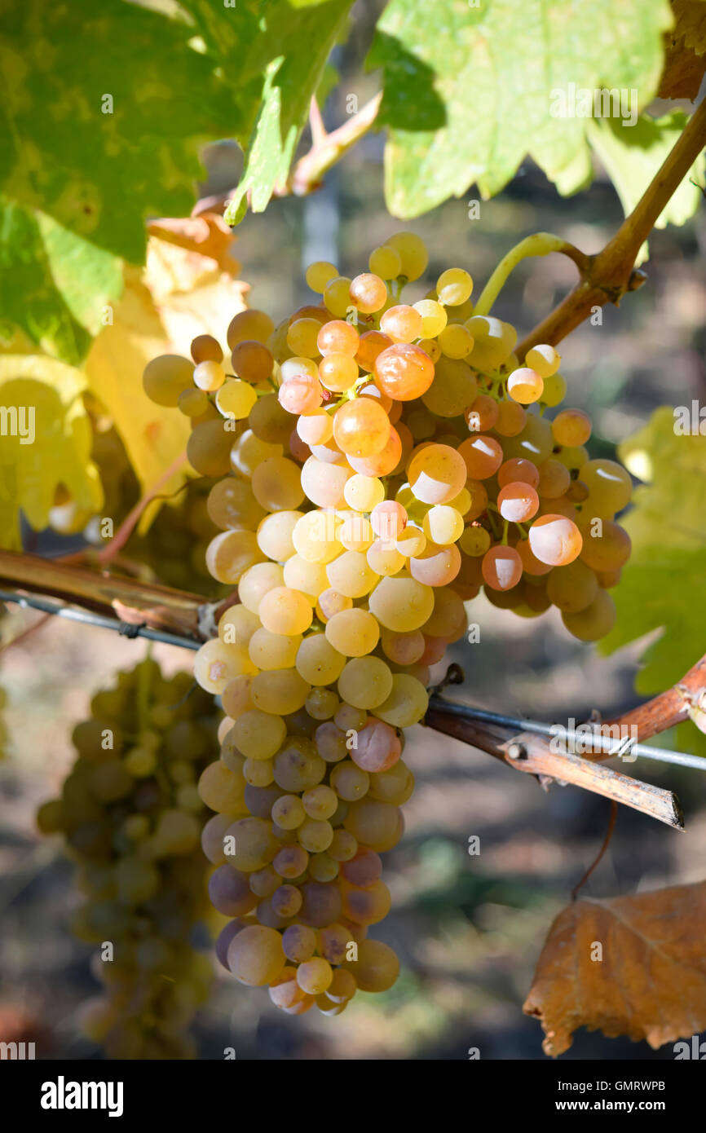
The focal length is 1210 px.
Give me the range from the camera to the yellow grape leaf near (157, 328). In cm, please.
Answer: Approximately 43.5 centimeters
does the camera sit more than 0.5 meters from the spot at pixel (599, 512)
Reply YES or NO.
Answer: NO
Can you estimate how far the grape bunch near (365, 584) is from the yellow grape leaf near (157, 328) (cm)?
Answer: Approximately 18.7 centimeters
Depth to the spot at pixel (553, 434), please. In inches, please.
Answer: Approximately 12.2 inches
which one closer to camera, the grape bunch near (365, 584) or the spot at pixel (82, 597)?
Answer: The grape bunch near (365, 584)
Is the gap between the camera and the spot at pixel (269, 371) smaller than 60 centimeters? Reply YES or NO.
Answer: YES
